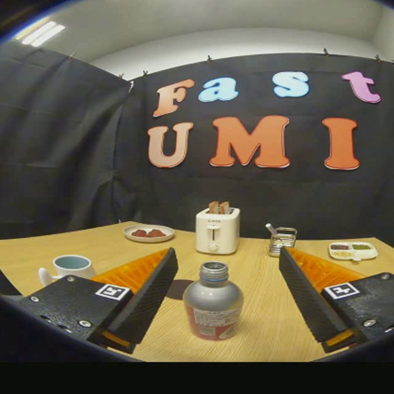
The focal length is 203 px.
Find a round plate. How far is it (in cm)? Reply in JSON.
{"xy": [149, 233], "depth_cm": 81.4}
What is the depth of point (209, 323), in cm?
17.6
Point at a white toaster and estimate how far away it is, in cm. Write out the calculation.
Pixel: (217, 230)
Edge pixels: (195, 230), (238, 230)
Apparent size = 238 - 195 = 43 px
Real size ~ 13.5 cm
Distance from the camera = focal length * real size / apparent size = 203 * 13.5 / 43 = 63.7 cm
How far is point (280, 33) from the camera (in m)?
1.120
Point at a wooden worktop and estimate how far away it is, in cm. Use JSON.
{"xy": [267, 322], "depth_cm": 25.4}
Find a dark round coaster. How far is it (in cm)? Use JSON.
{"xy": [178, 289], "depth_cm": 37.2}
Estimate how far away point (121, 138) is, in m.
1.136
